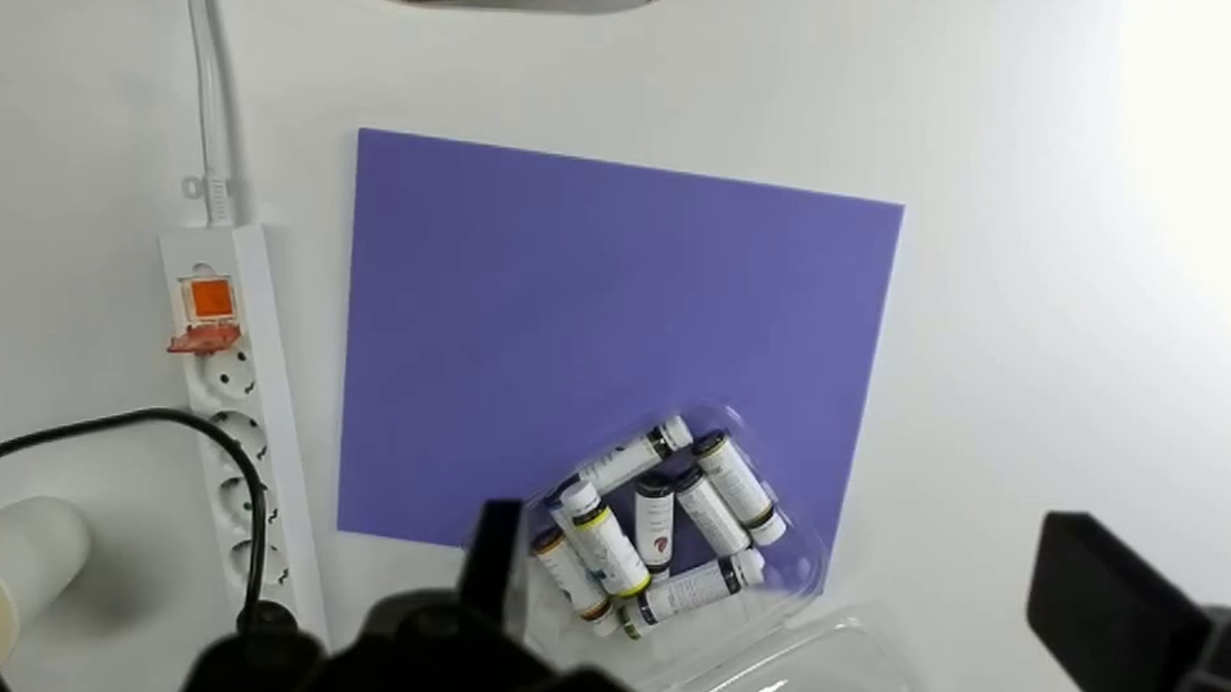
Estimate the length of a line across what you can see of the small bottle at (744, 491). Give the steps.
Real span ≈ 8.3 cm
Edges: (703, 435), (778, 539)
Span in pixels = √((778 - 703)² + (539 - 435)²) = 128 px
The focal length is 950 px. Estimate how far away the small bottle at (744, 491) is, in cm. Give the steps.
Depth = focal length × real span / span in pixels = 950 × 8.3 / 128 = 61.6 cm
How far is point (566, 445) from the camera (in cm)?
60.6
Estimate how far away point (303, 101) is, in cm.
54.7
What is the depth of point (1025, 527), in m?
0.618
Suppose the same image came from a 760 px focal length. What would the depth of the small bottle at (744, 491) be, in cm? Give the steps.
Depth = focal length × real span / span in pixels = 760 × 8.3 / 128 = 49.3 cm
